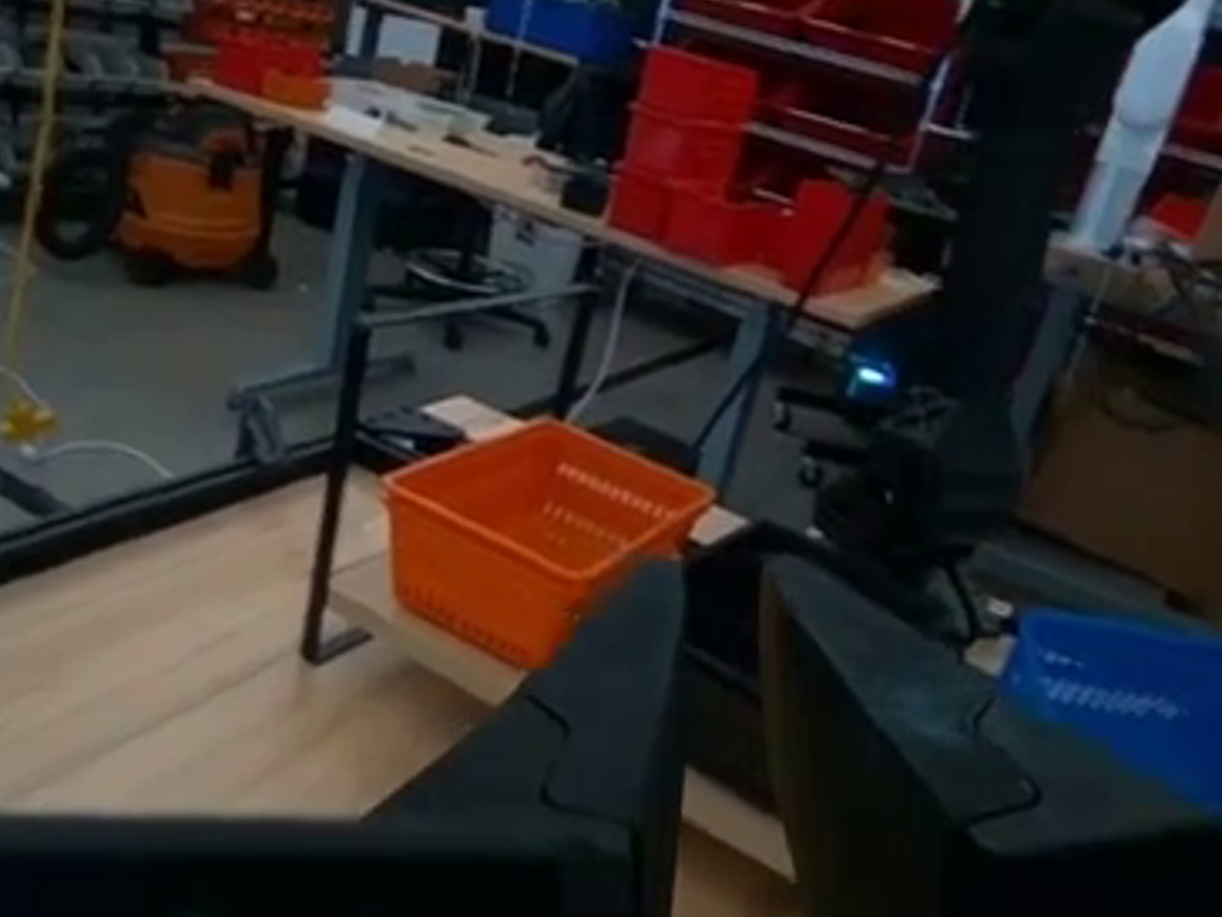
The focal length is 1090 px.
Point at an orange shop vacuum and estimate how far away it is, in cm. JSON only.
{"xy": [162, 189], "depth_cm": 352.3}
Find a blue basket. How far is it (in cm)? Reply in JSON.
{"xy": [1200, 703], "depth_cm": 51.6}
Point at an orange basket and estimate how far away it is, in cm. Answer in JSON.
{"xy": [535, 512], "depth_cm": 62.0}
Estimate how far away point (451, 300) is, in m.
3.968
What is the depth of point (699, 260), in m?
2.186
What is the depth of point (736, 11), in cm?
353.8
